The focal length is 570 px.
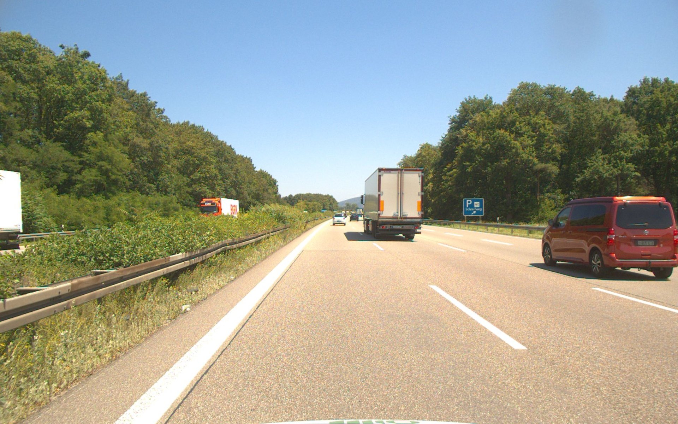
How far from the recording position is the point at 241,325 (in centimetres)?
779

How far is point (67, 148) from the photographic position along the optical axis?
7487 centimetres

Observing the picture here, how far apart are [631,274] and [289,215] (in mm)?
24771

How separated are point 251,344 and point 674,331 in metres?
5.55

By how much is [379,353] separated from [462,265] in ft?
37.1

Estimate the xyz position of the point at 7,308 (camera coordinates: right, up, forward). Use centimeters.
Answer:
(-303, -85, 512)

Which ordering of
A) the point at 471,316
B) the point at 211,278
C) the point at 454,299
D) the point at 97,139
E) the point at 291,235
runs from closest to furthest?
the point at 471,316
the point at 454,299
the point at 211,278
the point at 291,235
the point at 97,139

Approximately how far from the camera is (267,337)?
710cm

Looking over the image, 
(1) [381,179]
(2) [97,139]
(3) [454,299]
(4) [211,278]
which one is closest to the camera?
(3) [454,299]

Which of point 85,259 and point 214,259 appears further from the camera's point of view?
point 214,259

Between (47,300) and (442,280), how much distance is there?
908 centimetres

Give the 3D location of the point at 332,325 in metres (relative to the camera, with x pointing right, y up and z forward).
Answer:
(-0.17, -1.51, 7.74)

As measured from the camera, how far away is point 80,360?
5472 millimetres

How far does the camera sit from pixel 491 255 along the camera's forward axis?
21216 mm

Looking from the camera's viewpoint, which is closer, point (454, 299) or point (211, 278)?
point (454, 299)

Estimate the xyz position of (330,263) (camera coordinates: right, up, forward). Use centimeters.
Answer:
(-42, -160, 1738)

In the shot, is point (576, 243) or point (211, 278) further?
point (576, 243)

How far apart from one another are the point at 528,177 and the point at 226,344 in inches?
3055

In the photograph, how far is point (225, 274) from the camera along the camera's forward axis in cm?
1316

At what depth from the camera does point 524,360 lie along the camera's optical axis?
596cm

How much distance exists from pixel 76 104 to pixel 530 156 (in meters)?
59.5

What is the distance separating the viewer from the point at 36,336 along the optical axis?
219 inches

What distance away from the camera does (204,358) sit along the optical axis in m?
5.95
